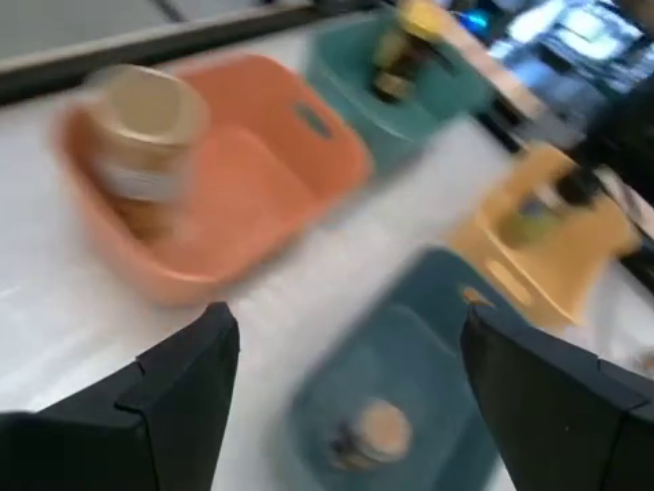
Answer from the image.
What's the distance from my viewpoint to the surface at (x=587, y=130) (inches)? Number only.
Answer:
19.0
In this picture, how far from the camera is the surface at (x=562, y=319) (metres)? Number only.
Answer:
0.370
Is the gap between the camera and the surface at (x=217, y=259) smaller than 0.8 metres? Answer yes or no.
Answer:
yes
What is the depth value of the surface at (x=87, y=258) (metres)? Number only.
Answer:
0.305
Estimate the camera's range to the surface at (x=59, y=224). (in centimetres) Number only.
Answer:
30.8
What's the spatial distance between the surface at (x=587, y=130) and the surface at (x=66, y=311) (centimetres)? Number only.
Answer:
52.2
